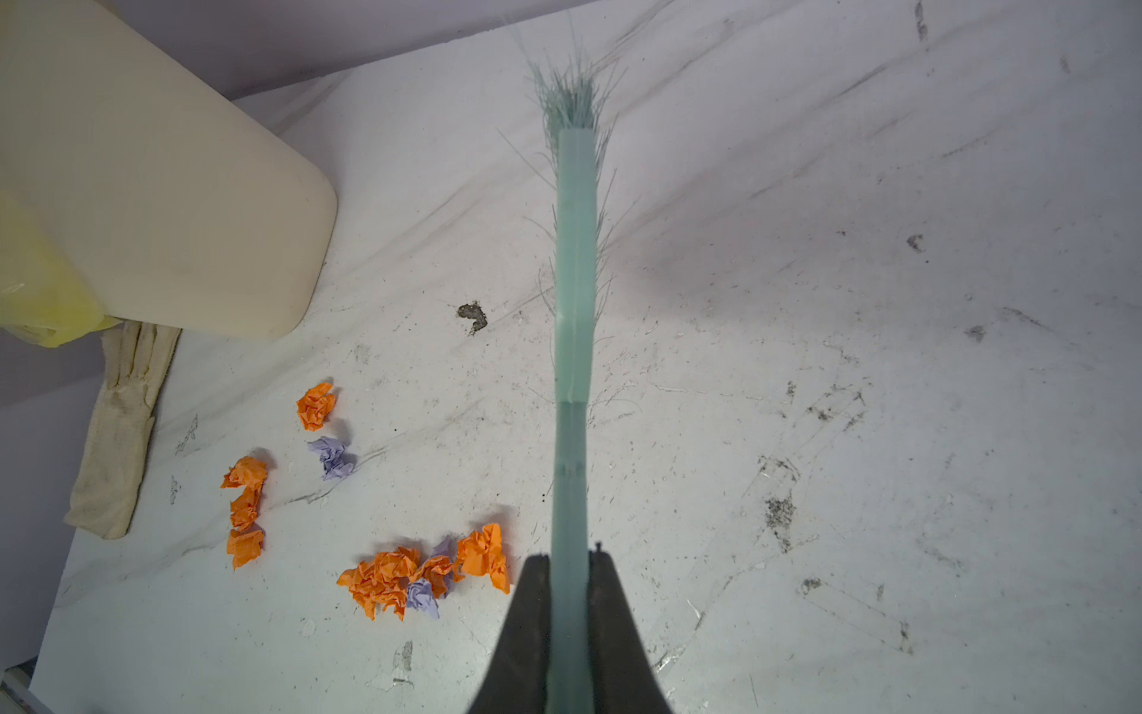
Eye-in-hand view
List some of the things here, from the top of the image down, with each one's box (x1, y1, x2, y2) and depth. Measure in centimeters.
beige plastic bin: [0, 0, 336, 338]; 29.7 cm
beige glove: [64, 321, 181, 540]; 49.4 cm
orange crumpled paper: [297, 383, 336, 431]; 36.7 cm
purple crumpled paper: [308, 437, 354, 480]; 34.4 cm
orange crumpled paper: [221, 456, 267, 494]; 36.9 cm
orange crumpled paper: [230, 486, 261, 531]; 37.3 cm
orange crumpled paper: [453, 523, 510, 594]; 27.9 cm
orange crumpled paper: [227, 530, 264, 569]; 36.3 cm
orange crumpled paper: [337, 547, 420, 621]; 30.3 cm
purple crumpled paper: [406, 580, 440, 619]; 27.4 cm

